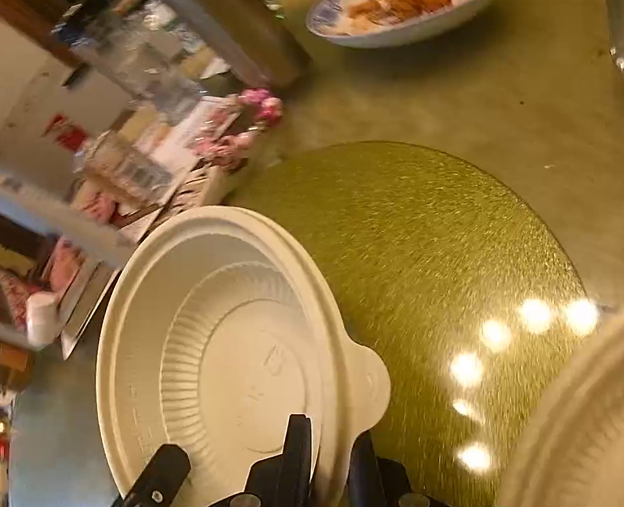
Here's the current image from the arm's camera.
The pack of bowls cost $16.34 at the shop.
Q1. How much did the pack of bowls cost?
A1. The pack of bowls cost $16.34.

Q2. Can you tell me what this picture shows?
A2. A black gripper is at a pale ribbed bowl above a shiny, round, gold-green surface, with a dish of food and assorted clutter in the background.

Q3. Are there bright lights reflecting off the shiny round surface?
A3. Yes, several bright spots of light are reflected on it.

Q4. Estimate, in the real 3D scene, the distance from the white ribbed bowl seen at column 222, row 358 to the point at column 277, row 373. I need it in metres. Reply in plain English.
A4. The direct distance between the white ribbed bowl seen at column 222, row 358 and the point at column 277, row 373 works out to 0.033 meters.

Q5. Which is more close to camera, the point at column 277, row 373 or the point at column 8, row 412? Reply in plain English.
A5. From the camera's viewpoint, the closer of the point at column 277, row 373 and the point at column 8, row 412 is the point at column 277, row 373.

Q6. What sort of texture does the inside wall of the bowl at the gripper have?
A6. Ridged, with fine ribs

